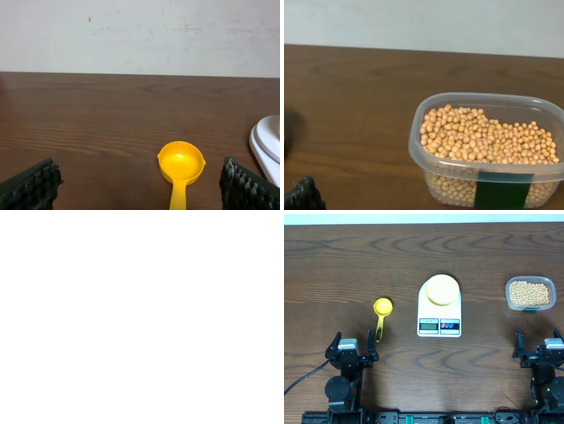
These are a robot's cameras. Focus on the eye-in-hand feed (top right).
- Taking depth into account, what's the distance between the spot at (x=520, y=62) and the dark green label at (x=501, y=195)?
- 37.7 centimetres
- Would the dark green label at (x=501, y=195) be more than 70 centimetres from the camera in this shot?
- No
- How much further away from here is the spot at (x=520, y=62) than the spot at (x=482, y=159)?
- 31.5 centimetres
